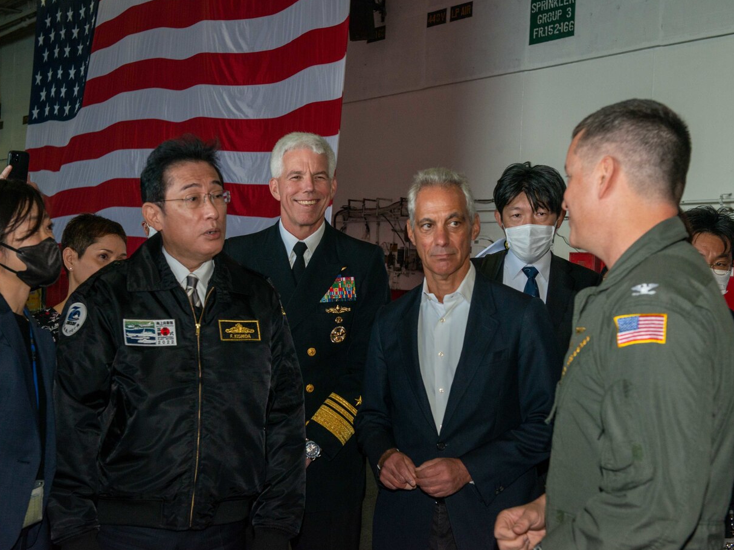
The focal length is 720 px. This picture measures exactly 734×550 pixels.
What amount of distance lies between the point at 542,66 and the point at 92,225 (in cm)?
774

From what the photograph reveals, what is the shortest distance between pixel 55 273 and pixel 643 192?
172 centimetres

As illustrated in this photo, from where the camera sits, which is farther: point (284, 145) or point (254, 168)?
point (254, 168)

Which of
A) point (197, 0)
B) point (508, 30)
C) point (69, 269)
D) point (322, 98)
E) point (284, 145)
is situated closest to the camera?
point (284, 145)

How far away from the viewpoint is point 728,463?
1.30 meters

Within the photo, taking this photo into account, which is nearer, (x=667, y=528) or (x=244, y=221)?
(x=667, y=528)

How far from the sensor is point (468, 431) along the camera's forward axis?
2.15 meters

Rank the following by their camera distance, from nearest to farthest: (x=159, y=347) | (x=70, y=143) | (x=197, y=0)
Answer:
(x=159, y=347) < (x=197, y=0) < (x=70, y=143)

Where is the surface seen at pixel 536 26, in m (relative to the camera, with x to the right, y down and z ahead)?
(2.31, -3.39, 9.83)

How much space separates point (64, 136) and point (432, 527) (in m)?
6.29

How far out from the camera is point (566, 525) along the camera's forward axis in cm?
135

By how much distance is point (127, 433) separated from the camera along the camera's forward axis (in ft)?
6.42

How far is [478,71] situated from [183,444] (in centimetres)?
961

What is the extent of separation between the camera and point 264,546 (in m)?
2.09

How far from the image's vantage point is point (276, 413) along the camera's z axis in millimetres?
2219

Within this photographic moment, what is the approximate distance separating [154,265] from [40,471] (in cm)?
67

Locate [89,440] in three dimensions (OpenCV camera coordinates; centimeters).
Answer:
(-76, 46, 196)

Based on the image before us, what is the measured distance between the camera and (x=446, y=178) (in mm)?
2342

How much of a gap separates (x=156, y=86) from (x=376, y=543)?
4.91 meters

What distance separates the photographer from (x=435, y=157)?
11.3 m

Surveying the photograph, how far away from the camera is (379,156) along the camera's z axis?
12.4 meters

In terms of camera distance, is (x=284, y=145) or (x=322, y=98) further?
(x=322, y=98)

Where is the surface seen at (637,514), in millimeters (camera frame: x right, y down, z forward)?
(446, 396, 1203)
